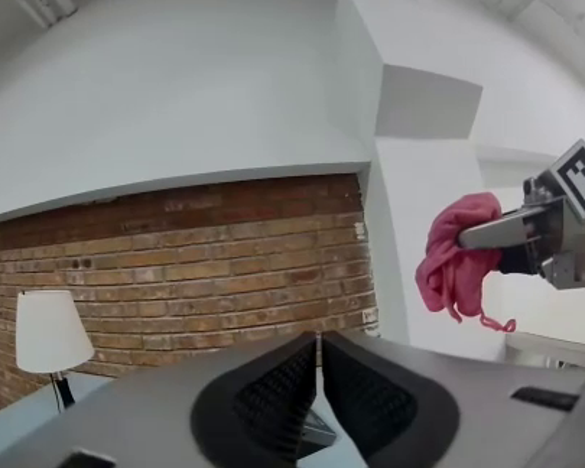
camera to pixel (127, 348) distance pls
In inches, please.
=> 24.8 in.
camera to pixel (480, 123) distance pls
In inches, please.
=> 26.1 in.
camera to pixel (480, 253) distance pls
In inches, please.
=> 8.2 in.
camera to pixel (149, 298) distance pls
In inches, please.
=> 26.1 in.
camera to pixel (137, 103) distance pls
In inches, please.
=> 23.4 in.
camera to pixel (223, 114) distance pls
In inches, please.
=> 23.9 in.
